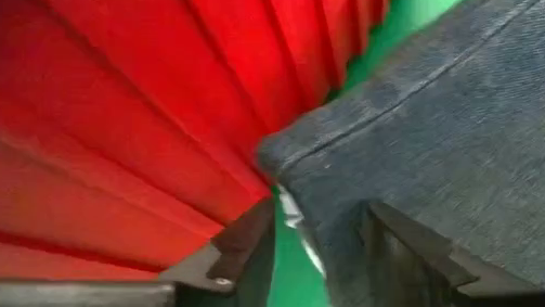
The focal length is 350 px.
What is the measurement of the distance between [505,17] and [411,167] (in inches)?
2.69

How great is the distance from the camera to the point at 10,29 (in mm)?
73

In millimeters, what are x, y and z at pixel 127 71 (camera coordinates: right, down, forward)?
(-42, -24, 102)

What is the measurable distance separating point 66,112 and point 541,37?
15.8 cm

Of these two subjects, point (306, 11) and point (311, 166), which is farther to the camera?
point (306, 11)

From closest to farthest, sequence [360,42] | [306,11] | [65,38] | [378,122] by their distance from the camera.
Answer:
[65,38], [378,122], [306,11], [360,42]

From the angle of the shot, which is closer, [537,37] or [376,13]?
[537,37]

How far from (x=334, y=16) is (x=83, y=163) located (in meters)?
0.15

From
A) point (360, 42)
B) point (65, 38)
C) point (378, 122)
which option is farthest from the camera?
point (360, 42)

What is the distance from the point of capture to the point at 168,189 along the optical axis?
0.14 m

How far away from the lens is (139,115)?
4.42 inches

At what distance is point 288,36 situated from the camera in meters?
0.17

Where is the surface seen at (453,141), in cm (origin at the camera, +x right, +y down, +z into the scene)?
(6.2, -0.4, 11.8)

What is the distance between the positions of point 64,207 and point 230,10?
8.5 cm

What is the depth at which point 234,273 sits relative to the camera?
63 millimetres

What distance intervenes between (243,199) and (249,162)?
22 millimetres

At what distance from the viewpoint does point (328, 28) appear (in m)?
0.19

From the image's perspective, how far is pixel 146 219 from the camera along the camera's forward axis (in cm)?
13.4

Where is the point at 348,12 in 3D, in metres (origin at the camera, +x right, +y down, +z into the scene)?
(0.045, -0.084, 0.208)

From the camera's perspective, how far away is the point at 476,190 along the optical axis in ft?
0.38

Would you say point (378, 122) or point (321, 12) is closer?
point (378, 122)

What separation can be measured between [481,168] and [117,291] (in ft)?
0.39

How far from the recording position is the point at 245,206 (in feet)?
0.65
